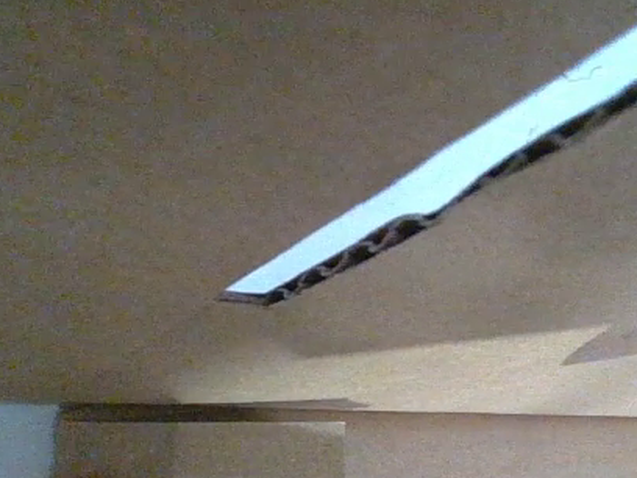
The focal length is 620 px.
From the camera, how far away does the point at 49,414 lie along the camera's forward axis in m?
0.095

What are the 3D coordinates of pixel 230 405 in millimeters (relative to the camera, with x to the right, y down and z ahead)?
(-17, 31, 114)

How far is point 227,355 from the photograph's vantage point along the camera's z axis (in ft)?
0.274

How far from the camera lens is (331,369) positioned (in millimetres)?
98

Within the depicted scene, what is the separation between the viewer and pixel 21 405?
0.093 m

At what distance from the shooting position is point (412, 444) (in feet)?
0.468

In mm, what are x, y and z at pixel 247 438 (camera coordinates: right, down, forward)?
(-13, 36, 109)

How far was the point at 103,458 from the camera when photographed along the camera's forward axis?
0.095 metres

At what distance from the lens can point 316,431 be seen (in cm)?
11.7

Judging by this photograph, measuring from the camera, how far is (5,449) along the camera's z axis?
9.0cm

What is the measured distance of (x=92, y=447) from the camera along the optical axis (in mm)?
95
